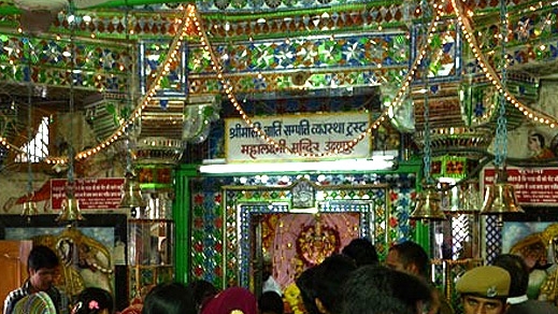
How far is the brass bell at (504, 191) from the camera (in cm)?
539.8
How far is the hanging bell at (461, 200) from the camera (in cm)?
797.3
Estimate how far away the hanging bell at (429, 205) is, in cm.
662.1
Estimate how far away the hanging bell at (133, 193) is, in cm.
778.5
